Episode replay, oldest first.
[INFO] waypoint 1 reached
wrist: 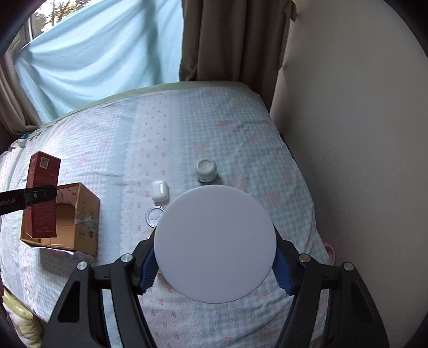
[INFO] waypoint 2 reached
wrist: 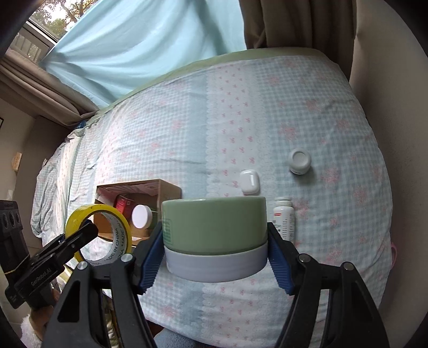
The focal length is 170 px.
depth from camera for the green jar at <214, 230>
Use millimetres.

76

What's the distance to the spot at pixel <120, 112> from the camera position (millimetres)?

699

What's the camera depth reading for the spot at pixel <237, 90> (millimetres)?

470

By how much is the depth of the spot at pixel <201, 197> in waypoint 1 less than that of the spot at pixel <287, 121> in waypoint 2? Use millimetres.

303

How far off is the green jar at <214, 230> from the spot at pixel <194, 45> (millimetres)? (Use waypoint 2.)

984

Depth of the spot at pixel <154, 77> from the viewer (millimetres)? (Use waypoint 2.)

873

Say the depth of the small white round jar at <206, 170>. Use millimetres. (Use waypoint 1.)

395

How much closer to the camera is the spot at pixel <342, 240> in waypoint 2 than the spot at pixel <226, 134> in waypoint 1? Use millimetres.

232

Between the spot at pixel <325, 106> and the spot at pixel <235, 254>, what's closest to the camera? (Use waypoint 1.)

spot at pixel <235, 254>

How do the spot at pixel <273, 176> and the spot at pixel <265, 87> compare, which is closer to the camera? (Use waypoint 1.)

spot at pixel <273, 176>

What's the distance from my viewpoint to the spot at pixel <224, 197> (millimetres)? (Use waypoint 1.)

88

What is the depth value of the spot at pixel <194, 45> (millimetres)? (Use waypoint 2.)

660

